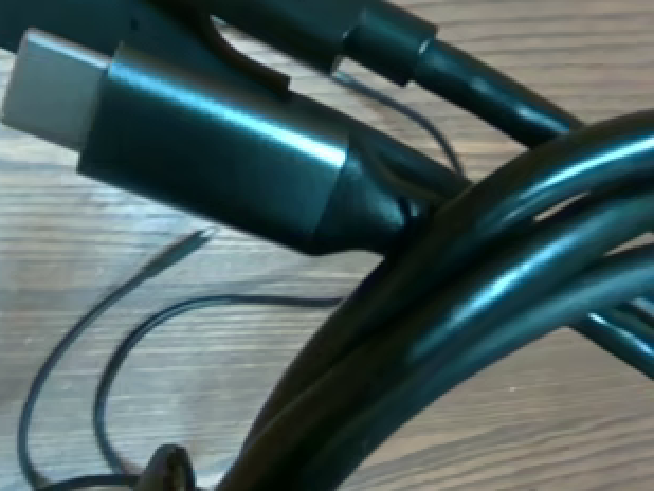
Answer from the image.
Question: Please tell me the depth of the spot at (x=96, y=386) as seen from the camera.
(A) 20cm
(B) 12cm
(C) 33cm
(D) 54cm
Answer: C

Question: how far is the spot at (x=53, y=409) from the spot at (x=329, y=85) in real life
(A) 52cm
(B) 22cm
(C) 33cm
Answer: B

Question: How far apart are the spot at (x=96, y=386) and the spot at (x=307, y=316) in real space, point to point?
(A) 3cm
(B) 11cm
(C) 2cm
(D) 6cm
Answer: B

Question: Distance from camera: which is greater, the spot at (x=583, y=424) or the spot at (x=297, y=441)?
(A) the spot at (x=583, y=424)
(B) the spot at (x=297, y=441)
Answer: A

